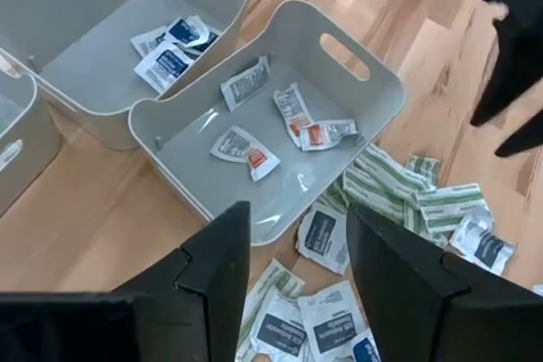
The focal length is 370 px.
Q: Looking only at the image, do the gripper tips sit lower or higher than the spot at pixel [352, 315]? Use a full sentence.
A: In the image, the gripper tips appear higher than the spot at pixel [352, 315].
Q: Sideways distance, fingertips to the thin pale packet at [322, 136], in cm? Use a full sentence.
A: To line the gripper up with the thin pale packet at [322, 136], it needs to move 4.5 cm to the right.
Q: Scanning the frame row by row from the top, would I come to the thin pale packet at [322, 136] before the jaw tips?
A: Yes.
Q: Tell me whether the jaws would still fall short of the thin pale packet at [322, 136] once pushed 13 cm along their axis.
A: Yes.
